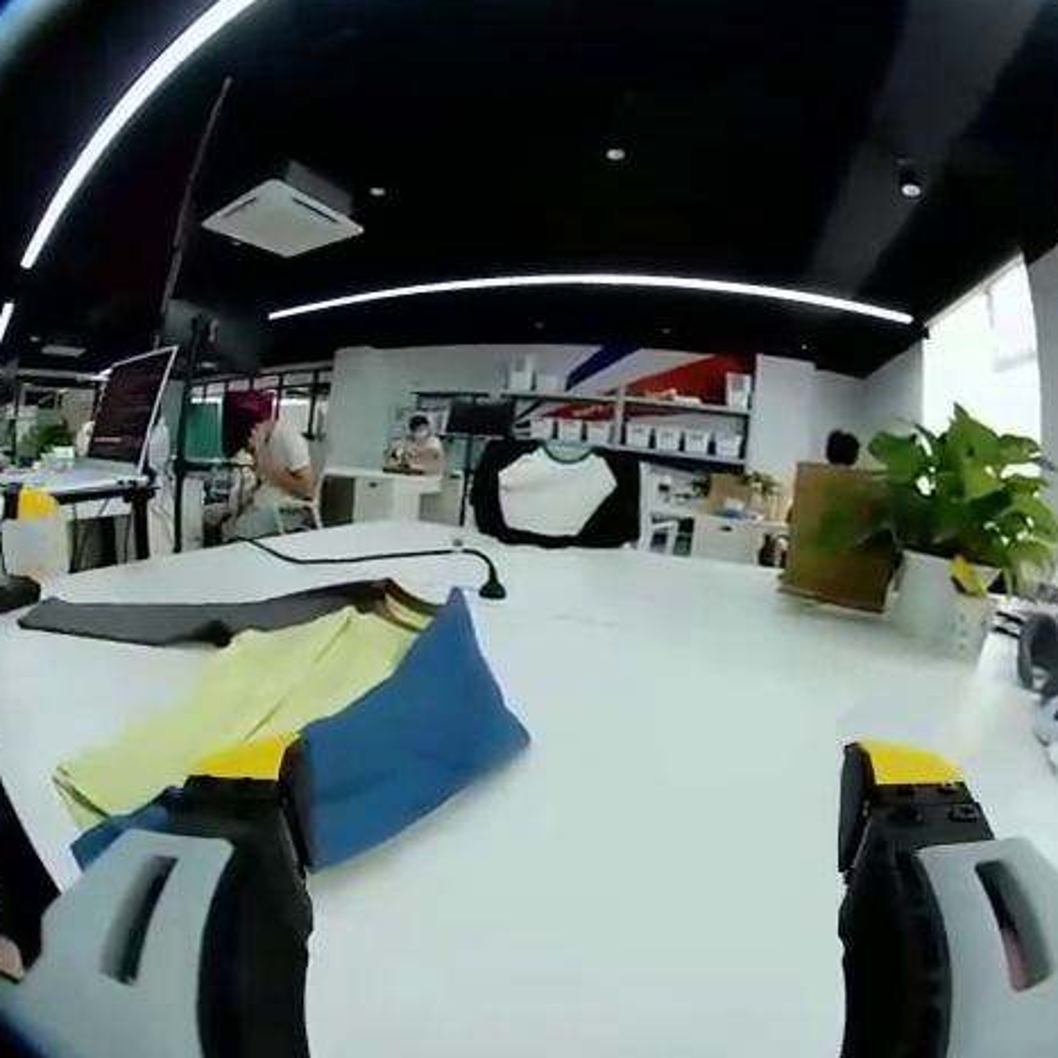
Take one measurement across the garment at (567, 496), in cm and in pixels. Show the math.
Real size ≈ 46.3 cm
Endpoints: (472, 487), (639, 504)
Size in the image = √((639 - 472)² + (504 - 487)²) = 168 px
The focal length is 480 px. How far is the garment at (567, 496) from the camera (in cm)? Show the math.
Depth = focal length × real size / size in the image = 480 × 46.3 / 168 = 132.3 cm
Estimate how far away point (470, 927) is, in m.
0.14
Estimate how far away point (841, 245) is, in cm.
257.5
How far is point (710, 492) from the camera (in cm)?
323.4
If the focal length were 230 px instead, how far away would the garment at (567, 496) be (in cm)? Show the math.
Depth = focal length × real size / size in the image = 230 × 46.3 / 168 = 63.4 cm
